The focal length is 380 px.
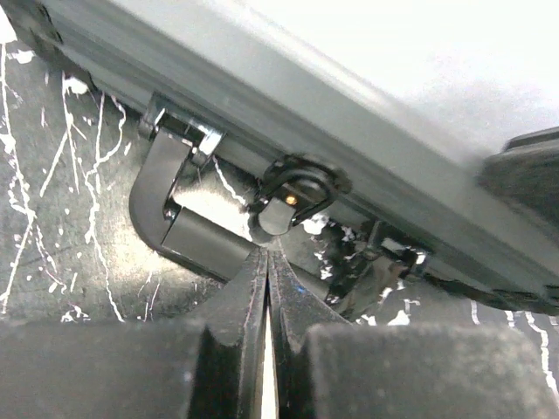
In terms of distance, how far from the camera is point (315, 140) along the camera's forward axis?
14.2 centimetres

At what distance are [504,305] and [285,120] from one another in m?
0.175

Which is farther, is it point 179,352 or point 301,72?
point 301,72

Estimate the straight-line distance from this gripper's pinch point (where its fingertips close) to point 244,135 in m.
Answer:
0.054

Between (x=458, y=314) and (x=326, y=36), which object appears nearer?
(x=326, y=36)

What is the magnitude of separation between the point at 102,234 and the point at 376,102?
147 mm

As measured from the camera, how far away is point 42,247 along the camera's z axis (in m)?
0.183

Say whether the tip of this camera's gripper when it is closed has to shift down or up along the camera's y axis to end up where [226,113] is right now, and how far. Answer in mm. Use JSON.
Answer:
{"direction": "up", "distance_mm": 58}

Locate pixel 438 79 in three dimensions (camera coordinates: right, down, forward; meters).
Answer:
(0.059, -0.048, 0.140)

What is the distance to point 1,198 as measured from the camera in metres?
0.182

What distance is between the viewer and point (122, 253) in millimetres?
194

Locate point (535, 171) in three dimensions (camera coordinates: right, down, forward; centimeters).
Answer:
(7.7, -1.1, 11.3)

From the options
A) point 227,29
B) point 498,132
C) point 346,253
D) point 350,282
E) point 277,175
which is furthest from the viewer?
point 346,253

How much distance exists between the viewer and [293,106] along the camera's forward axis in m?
0.130

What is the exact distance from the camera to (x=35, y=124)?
0.192m

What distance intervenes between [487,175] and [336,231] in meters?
0.110

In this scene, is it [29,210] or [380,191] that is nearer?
[380,191]

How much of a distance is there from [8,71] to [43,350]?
8.57 inches

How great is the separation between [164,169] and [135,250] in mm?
50

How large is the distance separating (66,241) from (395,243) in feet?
0.541

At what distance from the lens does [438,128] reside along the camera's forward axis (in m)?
0.136

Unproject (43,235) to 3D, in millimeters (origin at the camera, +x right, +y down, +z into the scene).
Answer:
(-118, 13, 184)

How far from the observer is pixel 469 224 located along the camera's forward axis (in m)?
0.150

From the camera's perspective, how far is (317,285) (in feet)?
0.646

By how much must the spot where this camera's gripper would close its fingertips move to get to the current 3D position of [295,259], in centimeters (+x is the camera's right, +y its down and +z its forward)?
(1.4, 1.0, 7.0)

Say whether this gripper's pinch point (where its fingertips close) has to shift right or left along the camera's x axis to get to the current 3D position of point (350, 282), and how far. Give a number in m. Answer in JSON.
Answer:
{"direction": "right", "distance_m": 0.042}

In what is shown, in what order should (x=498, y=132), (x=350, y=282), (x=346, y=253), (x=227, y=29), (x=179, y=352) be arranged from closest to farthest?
(x=179, y=352), (x=227, y=29), (x=498, y=132), (x=350, y=282), (x=346, y=253)
